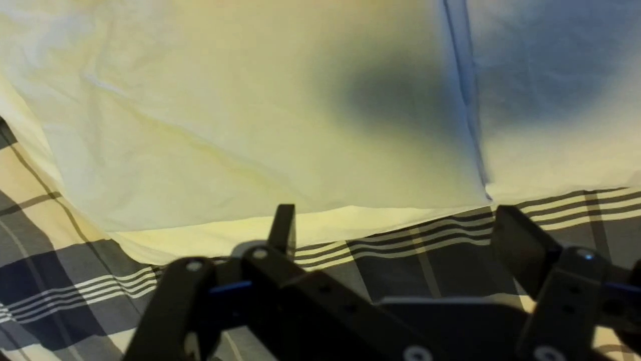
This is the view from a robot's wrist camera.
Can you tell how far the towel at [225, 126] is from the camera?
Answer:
Close to 27.5 centimetres.
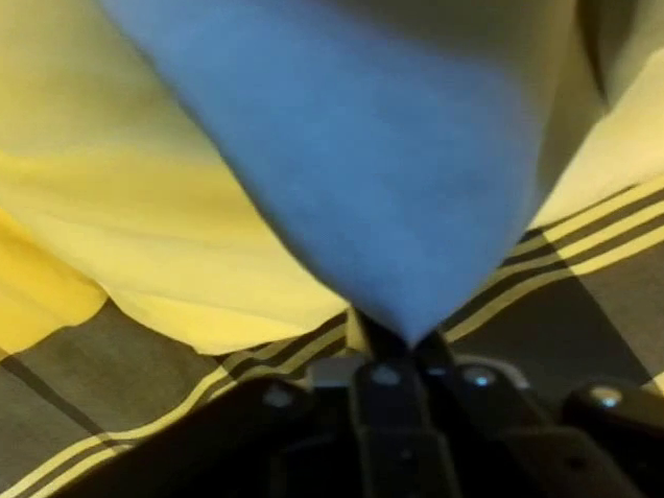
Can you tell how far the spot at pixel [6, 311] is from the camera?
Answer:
Close to 30.2 centimetres.
